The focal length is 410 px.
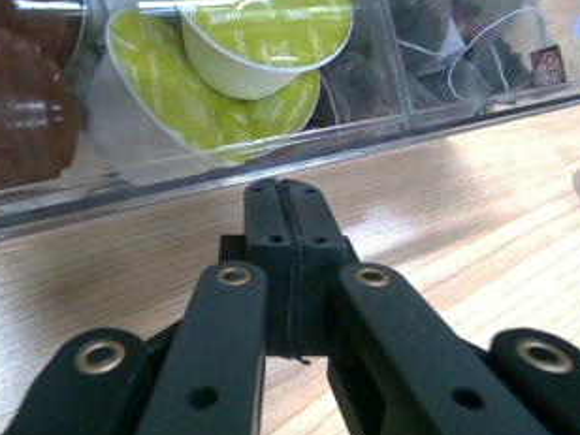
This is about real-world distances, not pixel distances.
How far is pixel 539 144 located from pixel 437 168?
97 millimetres

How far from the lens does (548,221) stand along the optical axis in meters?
0.255

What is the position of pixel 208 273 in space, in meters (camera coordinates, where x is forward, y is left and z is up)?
(0.078, 0.016, -0.011)

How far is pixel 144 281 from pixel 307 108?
0.295 feet

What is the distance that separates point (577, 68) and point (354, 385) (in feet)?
0.636

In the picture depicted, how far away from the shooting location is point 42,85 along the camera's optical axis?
0.090m

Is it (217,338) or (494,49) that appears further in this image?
(494,49)

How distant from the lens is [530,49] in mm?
194

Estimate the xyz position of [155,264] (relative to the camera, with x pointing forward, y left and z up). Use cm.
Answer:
(16.1, 5.4, -1.9)

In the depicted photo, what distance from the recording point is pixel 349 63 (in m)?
0.157

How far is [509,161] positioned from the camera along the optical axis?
0.271 meters

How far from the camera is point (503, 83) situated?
19.1 cm

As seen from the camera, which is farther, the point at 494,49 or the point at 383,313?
the point at 494,49

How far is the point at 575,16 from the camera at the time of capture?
0.633 feet

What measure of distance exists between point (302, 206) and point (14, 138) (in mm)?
69

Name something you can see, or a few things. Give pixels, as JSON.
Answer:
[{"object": "clear organiser box", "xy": [513, 83]}]

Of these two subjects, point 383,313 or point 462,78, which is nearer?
point 383,313

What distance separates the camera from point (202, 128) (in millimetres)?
104
